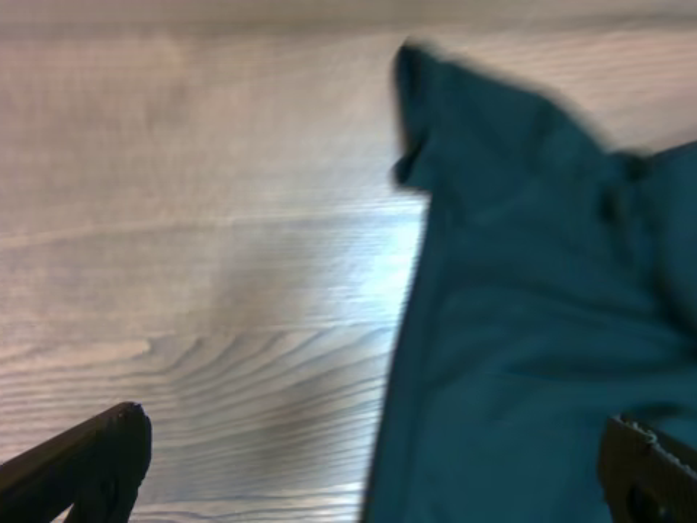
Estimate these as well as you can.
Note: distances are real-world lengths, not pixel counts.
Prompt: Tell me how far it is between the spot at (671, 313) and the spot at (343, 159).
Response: 30.6 cm

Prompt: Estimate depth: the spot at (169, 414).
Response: 36.9 cm

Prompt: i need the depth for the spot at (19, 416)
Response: 36.7 cm

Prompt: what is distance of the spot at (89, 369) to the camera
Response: 37.1 cm

